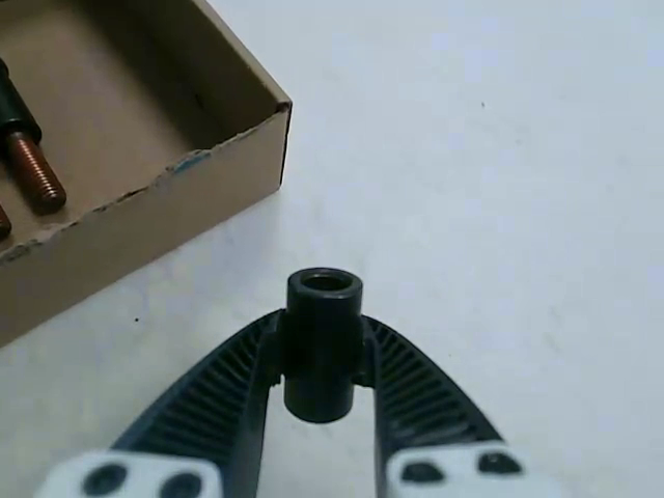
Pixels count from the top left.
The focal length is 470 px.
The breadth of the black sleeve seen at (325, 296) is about 2 cm.
